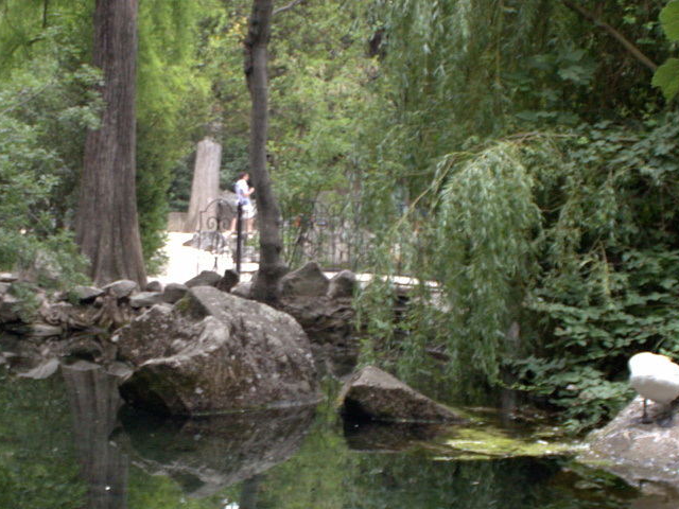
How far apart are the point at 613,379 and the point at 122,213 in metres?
7.37

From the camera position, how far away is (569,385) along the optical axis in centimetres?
766

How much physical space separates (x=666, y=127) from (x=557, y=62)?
35.8 inches

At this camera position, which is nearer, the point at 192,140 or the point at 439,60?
the point at 439,60

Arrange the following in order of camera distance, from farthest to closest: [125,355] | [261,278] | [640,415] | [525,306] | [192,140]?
[192,140] > [261,278] > [125,355] > [525,306] > [640,415]

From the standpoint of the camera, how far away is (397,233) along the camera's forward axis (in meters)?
8.05

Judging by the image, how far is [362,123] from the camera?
10.3 metres

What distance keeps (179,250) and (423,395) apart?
45.0 feet

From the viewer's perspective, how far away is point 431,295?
8.24m

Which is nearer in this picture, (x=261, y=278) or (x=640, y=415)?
(x=640, y=415)

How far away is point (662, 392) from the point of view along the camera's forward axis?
21.1 feet

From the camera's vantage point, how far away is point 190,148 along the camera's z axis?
18794 mm

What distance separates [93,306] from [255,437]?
585cm

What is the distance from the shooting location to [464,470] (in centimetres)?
628

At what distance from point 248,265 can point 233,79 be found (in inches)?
298

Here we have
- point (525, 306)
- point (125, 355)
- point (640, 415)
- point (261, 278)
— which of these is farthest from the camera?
point (261, 278)

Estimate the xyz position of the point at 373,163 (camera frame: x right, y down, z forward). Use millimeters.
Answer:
(259, -700, 9564)

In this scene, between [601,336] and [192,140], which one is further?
[192,140]

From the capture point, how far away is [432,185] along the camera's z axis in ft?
25.9

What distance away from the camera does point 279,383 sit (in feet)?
27.3

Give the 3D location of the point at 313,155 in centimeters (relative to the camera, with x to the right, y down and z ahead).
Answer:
(-36, -135, 1676)

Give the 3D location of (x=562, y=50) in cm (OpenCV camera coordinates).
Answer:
(146, -134, 822)

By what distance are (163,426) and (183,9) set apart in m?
9.85
